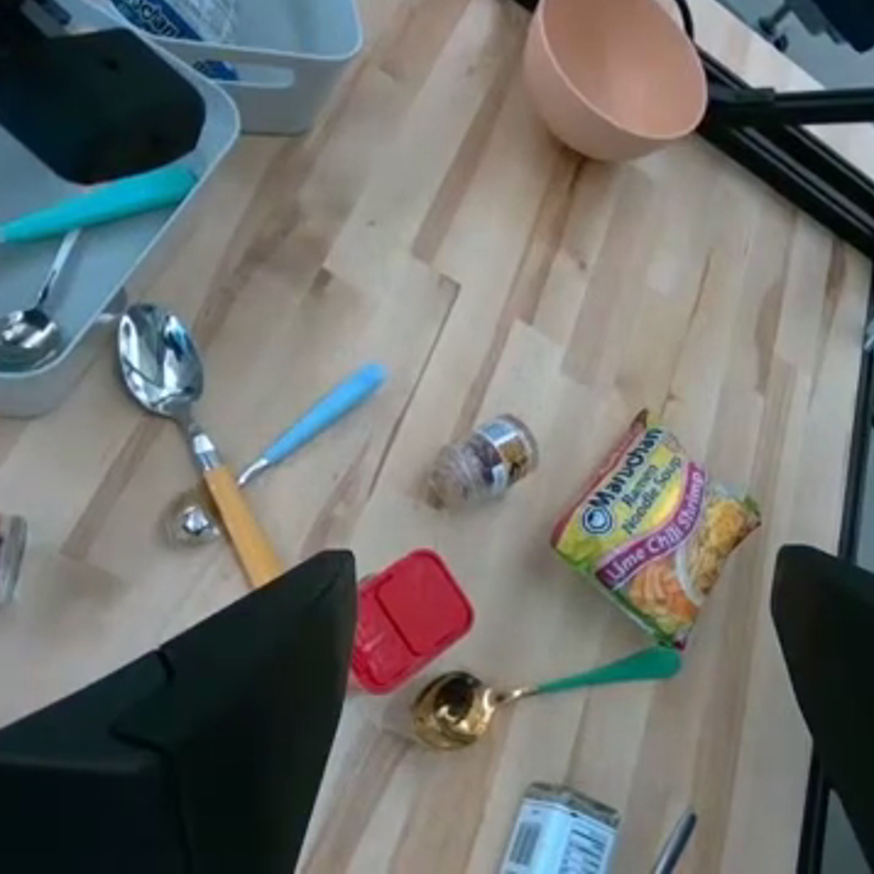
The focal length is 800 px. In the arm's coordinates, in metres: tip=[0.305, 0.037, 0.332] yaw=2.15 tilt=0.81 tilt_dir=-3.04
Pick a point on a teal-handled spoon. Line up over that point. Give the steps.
Teal-handled spoon: pixel (33, 219)
Going straight down, the gripper lands at: (224, 686)
Error right in the picture ≈ -0.126 m
Error up in the picture ≈ 0.232 m
Picture right, in the arm's axes = (cos(yaw), sin(yaw)) = (cos(2.15), sin(2.15)) = (-0.547, 0.837)
Picture up, in the arm's axes = (-sin(yaw), cos(yaw)) = (-0.837, -0.547)
Move = error right · picture right + error up · picture up = -0.126 · (-0.547, 0.837) + 0.232 · (-0.837, -0.547) = (-0.125, -0.232) m
Goal = tip + move = (0.305, 0.037) + (-0.125, -0.232) = (0.180, -0.195) m
Length of the move = √((-0.125)² + (-0.232)²) = 0.264 m
Lined up before moving (within 0.02 m)? 0.264 ≥ 0.02, so no
